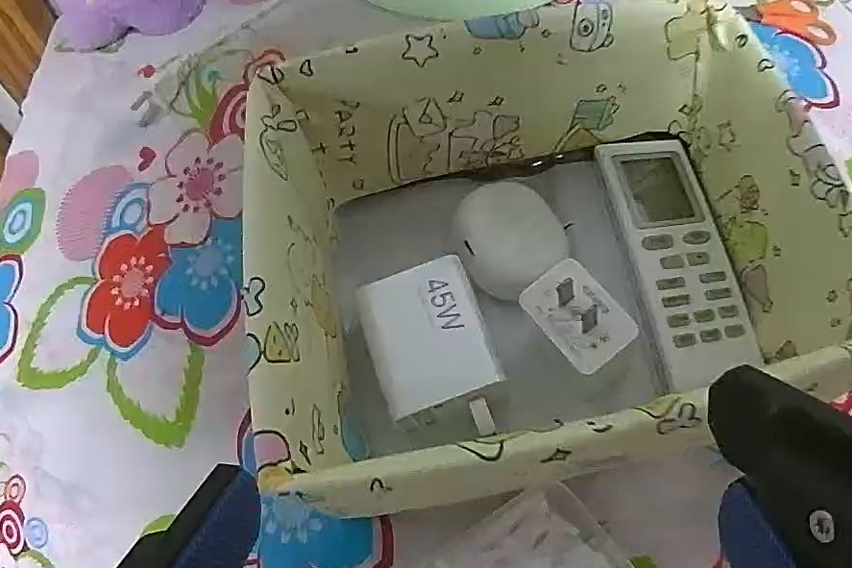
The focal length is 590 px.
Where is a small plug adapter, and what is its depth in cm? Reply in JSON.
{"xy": [578, 316], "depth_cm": 20.6}
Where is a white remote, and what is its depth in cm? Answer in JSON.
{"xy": [677, 261], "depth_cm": 23.9}
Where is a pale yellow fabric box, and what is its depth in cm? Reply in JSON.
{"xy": [288, 252], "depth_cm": 18.3}
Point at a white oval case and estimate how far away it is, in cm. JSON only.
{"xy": [509, 239], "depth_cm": 24.4}
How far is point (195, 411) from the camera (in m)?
0.25
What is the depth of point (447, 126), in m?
0.23
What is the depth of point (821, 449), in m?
0.08
